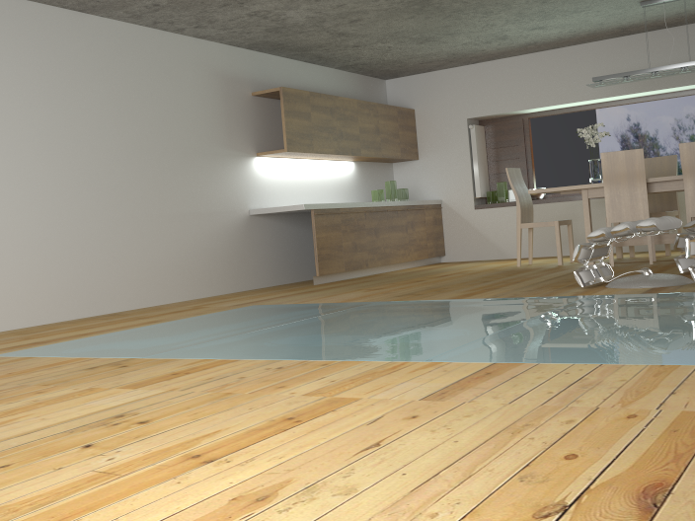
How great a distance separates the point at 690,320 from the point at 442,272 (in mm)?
5105

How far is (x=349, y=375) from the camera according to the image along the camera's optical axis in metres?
3.16

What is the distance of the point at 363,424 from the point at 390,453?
316mm

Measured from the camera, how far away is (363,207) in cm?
948

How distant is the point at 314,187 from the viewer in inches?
387

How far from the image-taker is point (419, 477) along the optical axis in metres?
1.84

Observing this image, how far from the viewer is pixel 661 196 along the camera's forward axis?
9274 millimetres

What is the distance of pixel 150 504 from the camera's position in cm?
177

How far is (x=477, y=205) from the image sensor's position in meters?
11.0

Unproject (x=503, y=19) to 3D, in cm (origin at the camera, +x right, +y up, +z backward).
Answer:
(153, 236, -857)

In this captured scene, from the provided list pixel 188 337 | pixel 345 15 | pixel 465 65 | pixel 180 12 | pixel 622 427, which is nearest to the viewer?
pixel 622 427

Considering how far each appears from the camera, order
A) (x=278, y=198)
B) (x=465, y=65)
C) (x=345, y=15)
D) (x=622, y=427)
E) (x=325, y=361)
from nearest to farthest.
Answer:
(x=622, y=427), (x=325, y=361), (x=345, y=15), (x=278, y=198), (x=465, y=65)

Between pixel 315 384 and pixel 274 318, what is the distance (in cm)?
252

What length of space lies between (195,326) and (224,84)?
3745mm

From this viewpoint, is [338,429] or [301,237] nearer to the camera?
[338,429]

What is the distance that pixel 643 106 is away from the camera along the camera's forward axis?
10.4 m

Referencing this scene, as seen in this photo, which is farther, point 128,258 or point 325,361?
point 128,258

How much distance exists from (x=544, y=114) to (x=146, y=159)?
18.1ft

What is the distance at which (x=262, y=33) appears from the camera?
8.19 metres

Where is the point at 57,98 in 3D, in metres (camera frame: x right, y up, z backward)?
(-2.25, 1.26, -6.62)

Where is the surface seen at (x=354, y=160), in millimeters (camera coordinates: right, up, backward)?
(88, 1211, -10547)

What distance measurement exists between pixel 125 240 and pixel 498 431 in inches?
217

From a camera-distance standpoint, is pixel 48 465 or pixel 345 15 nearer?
pixel 48 465
